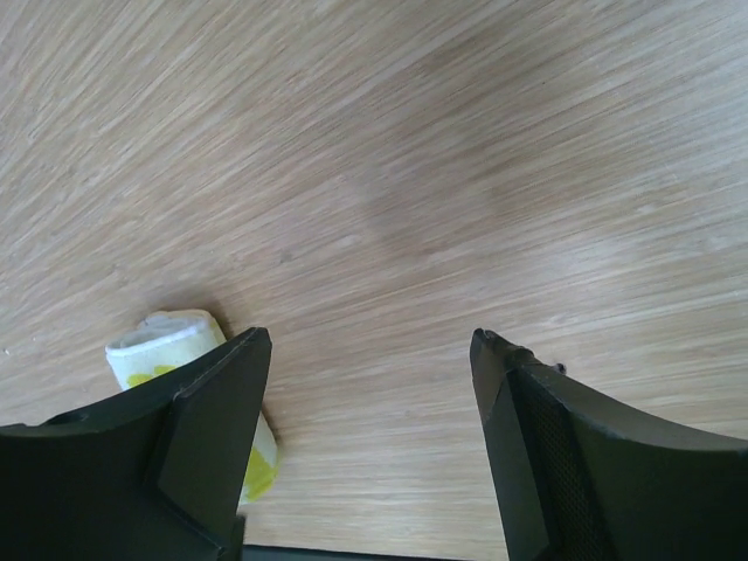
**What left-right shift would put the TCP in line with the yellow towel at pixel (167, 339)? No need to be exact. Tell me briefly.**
12 centimetres to the left or so.

